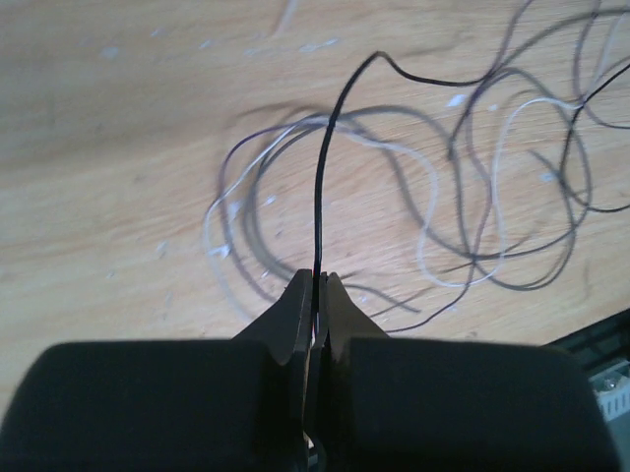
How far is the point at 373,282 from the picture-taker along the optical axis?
0.981 feet

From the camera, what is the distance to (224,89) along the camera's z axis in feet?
0.770

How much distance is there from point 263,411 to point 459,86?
298mm

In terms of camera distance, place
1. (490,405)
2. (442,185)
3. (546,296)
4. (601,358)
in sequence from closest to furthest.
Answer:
(490,405)
(442,185)
(546,296)
(601,358)

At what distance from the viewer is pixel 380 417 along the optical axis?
0.099 ft

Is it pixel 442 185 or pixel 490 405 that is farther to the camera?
pixel 442 185

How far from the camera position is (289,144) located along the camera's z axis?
0.254 meters

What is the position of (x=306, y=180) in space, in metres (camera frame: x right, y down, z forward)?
(-0.006, -0.038, 0.264)

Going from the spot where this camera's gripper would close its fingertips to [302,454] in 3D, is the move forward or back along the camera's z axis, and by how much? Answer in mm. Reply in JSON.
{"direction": "back", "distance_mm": 68}

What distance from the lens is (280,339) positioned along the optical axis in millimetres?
80

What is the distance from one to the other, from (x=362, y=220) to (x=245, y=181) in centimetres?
9.0

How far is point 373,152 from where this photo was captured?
0.275 m

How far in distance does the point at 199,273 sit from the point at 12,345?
116 mm

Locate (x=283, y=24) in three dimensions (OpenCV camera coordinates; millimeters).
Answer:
(-20, -131, 236)

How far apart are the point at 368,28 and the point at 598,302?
351 mm

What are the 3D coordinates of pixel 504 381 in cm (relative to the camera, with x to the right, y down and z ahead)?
(1.6, 1.2, 3.2)

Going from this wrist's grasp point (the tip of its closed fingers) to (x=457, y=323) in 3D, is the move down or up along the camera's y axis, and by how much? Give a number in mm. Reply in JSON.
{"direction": "down", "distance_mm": 58}

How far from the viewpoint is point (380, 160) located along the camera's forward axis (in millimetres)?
278

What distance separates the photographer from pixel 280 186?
259mm

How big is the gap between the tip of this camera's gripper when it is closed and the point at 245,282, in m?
0.125

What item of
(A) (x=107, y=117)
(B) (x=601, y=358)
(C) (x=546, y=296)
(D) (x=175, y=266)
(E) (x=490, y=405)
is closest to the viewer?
(E) (x=490, y=405)

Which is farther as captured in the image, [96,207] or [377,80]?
[377,80]

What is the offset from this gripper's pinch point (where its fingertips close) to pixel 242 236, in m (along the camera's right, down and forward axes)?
(-0.042, -0.018, 0.109)

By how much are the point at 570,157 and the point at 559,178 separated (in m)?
0.020

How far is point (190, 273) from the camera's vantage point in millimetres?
253

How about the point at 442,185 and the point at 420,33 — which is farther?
the point at 442,185

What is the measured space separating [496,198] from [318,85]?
0.576ft
